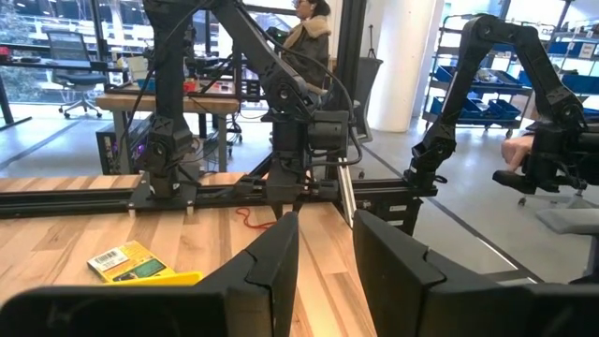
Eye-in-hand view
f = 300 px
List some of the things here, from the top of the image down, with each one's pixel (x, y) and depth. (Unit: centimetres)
1. metal shelving rack: [582, 41]; 443.1 cm
2. black office chair: [65, 45]; 356.4 cm
3. blue storage bin: [556, 48]; 457.7 cm
4. wooden workbench: [118, 104]; 172.6 cm
5. blue storage bin: [503, 109]; 475.5 cm
6. black computer tower: [107, 140]; 225.9 cm
7. yellow box: [131, 260]; 45.5 cm
8. wooden workbench: [329, 301]; 42.1 cm

